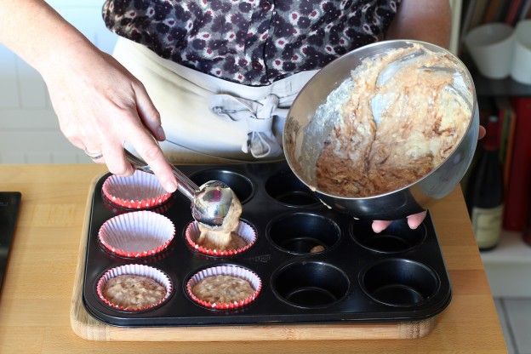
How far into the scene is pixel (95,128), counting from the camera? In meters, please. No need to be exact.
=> 1.17 meters.
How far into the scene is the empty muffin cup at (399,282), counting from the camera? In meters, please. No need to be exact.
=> 1.26 meters.
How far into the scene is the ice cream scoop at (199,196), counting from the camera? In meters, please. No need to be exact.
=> 1.24 meters.
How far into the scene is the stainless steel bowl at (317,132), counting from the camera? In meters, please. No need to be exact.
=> 1.30 meters.
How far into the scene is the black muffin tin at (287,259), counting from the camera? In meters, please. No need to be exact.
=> 1.24 meters.
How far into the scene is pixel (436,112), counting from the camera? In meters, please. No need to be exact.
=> 1.28 meters.
